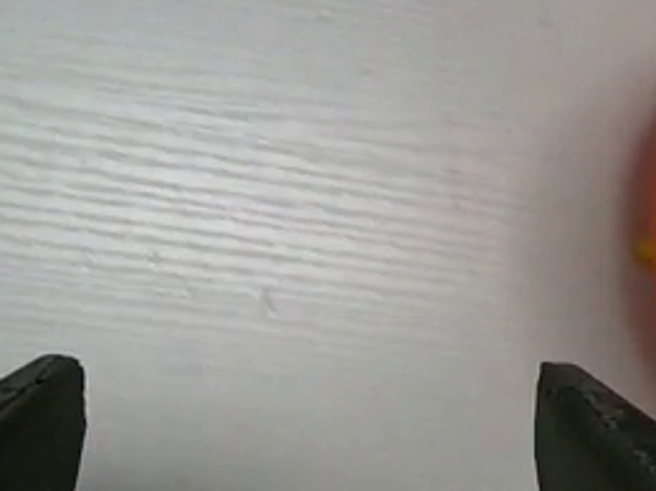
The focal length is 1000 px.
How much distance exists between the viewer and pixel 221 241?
0.27 metres

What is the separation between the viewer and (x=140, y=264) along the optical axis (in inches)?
10.42

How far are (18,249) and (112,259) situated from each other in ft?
0.08

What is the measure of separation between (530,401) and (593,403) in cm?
17.2

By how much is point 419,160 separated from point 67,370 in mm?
163

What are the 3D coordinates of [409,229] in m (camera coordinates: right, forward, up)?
(0.023, 0.284, 0.005)

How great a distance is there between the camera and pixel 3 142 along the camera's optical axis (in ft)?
0.85

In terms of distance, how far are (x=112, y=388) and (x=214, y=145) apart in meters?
0.07

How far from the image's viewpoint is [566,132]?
0.30 metres

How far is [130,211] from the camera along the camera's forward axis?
265 mm

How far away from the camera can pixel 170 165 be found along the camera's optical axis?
26.9 centimetres

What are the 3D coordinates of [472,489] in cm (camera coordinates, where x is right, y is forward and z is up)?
(4.1, 28.1, -7.0)

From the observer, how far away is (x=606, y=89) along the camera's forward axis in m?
0.30

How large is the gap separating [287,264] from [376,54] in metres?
0.07

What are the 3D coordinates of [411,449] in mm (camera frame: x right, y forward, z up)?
(23, 278, -57)

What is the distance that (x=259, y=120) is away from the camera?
276mm

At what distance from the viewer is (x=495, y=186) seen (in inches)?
11.49

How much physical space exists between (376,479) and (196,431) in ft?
0.17
